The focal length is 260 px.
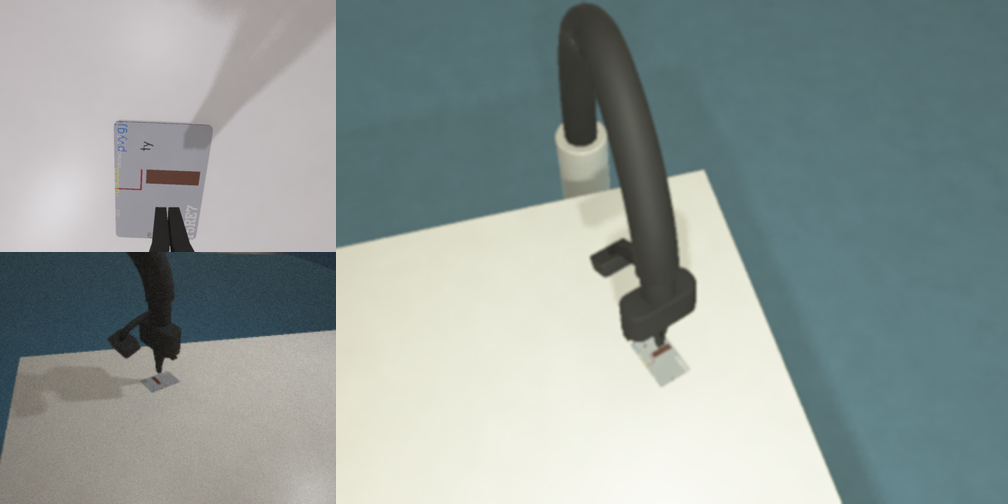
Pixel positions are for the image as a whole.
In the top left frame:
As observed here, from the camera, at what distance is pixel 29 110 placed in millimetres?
132

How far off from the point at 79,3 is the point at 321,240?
20.7 centimetres

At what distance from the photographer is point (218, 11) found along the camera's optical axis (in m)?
0.118

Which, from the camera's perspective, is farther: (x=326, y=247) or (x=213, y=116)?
(x=326, y=247)

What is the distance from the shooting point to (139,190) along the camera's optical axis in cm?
15.6

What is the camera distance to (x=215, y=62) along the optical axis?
0.127 m

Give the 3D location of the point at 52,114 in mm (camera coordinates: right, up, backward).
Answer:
(-62, 6, -133)

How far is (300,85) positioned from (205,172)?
0.223 ft

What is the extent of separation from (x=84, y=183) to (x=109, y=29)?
9.1 cm

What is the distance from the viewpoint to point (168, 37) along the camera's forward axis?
0.121m

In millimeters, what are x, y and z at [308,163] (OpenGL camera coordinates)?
(81, -21, -155)

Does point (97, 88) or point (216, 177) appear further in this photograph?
point (216, 177)

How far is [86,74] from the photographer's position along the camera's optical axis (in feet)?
0.412

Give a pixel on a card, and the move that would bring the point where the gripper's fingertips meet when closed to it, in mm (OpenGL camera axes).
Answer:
(158,173), offset (-5, 16, -24)

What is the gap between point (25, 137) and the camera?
13.8cm

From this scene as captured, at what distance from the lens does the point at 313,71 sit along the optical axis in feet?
0.433

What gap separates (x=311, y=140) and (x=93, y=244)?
6.00 inches

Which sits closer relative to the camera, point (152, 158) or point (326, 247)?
point (152, 158)
